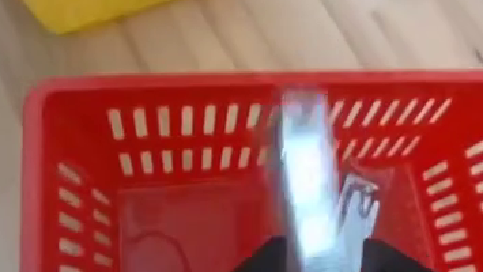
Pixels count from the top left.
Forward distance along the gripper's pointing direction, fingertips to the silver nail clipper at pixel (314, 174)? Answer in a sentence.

Projected onto the approach axis, the distance from the fingertips to the silver nail clipper at pixel (314, 174) comes to 0.019 metres.

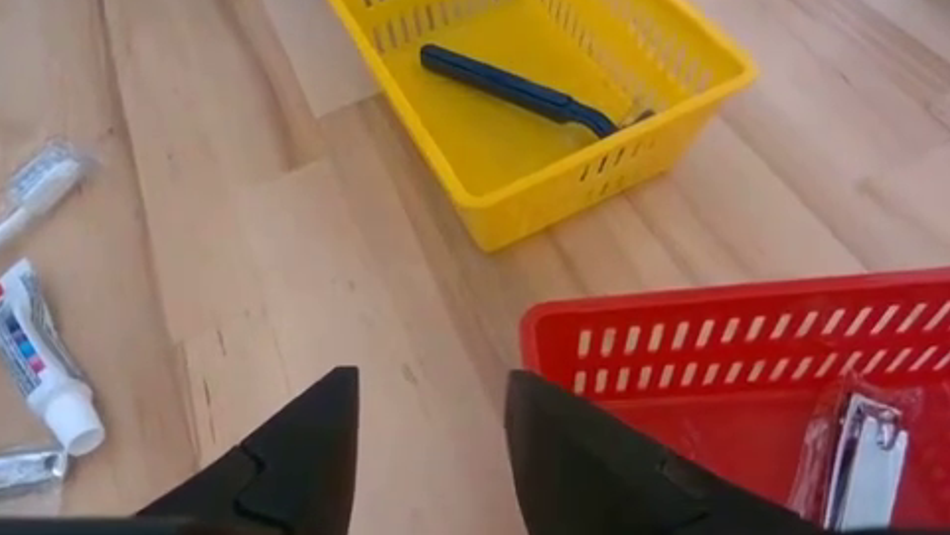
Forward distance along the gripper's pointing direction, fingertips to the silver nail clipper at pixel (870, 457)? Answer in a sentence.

Projected onto the approach axis, the distance from the fingertips to the silver nail clipper at pixel (870, 457) comes to 0.064 metres.

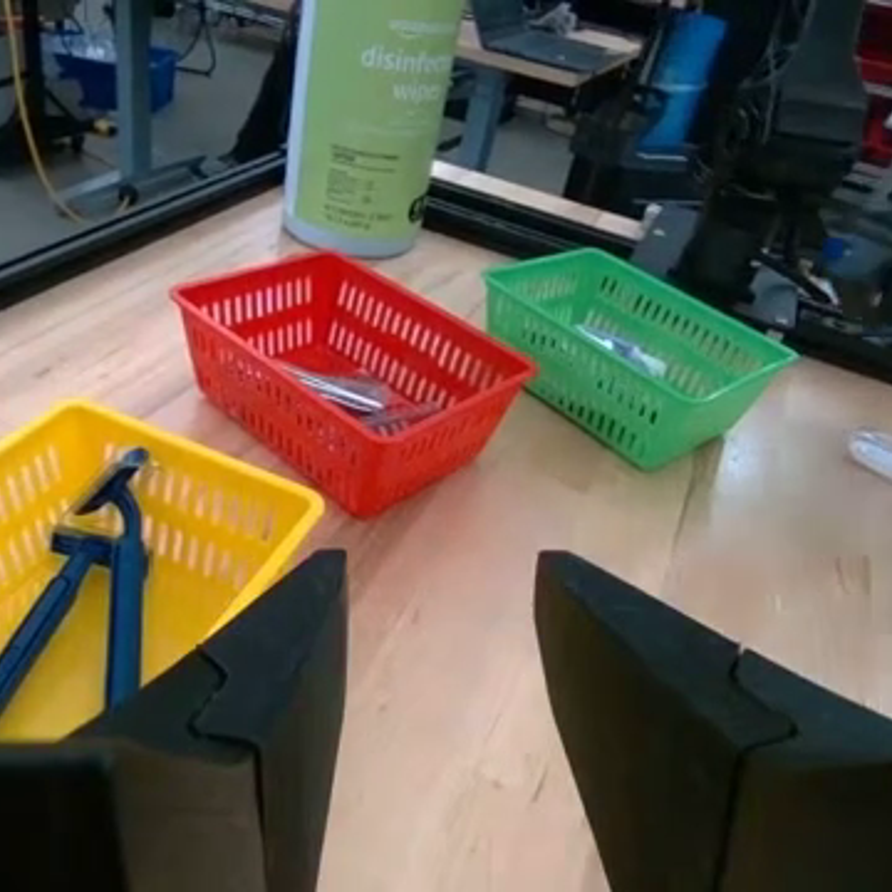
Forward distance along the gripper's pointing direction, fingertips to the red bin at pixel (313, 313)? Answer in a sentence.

Projected onto the approach axis, the distance from the fingertips to the red bin at pixel (313, 313) comes to 0.367 metres.

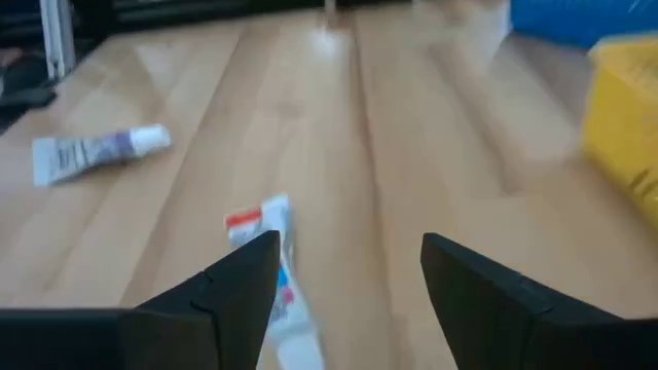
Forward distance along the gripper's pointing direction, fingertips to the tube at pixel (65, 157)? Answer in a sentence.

Projected onto the approach axis, the distance from the fingertips to the tube at pixel (65, 157) comes to 0.133 metres.

